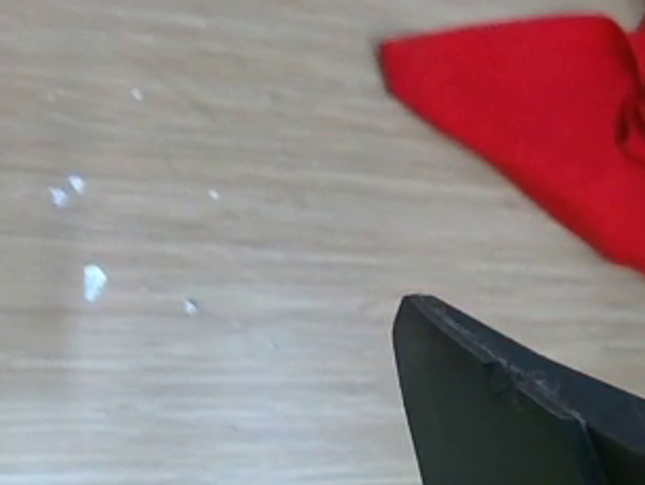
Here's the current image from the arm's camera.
**Question:** Give me the range from the camera to pixel column 627, row 185. Measure in cm.
**Answer:** 49.2 centimetres.

**Question:** Which lies at a shorter distance from the camera: pixel column 45, row 370 or pixel column 625, row 282?
**Answer:** Pixel column 45, row 370.

**Question:** I'd like to know which is nearer the camera: pixel column 183, row 95 or pixel column 498, row 318.
**Answer:** Pixel column 183, row 95.

**Question:** Who's farther from the camera here, pixel column 204, row 17 or pixel column 564, row 223?
**Answer:** Pixel column 564, row 223.

**Question:** Please compute the straight-line distance between pixel column 45, row 370 and pixel column 498, row 318. Measure in cm.
**Answer:** 23.9 centimetres.

